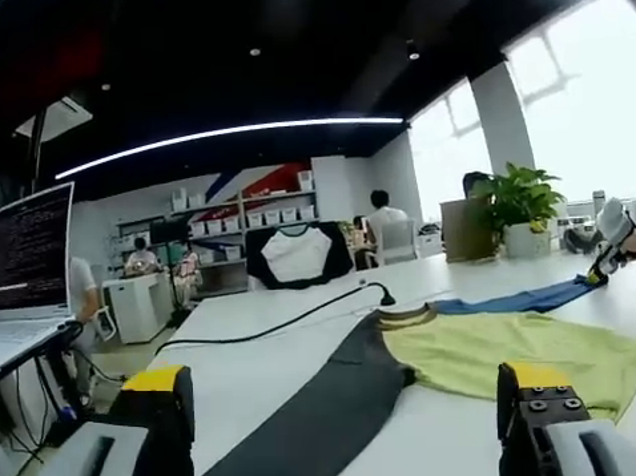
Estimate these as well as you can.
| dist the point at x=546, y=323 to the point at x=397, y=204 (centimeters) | 506 |
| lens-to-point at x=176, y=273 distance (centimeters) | 390 |
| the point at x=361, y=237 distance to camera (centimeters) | 345 |
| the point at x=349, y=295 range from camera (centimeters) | 80 |
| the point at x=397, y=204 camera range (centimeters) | 517 |
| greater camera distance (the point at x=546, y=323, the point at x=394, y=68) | point at x=394, y=68 |
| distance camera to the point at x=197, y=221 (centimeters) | 511 |
